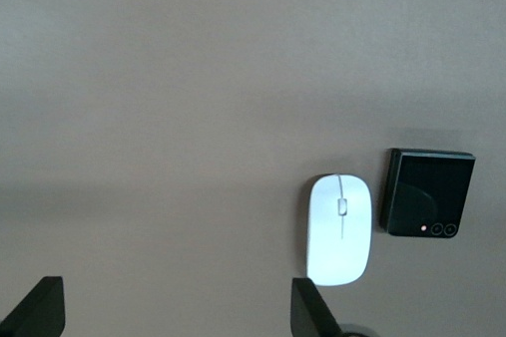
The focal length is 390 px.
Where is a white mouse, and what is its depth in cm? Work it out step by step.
Position in the image: (339, 227)
Opposite edges: (307, 228), (370, 232)
Size in the image = √((370 − 307)² + (232 − 228)²) = 63 px
Physical size ≈ 5.8 cm
Distance = focal length × physical size ÷ size in the image = 390 × 5.8 ÷ 63 = 35.9 cm
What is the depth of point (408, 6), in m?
0.335
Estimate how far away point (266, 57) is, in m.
0.339
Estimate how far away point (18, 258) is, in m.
0.368
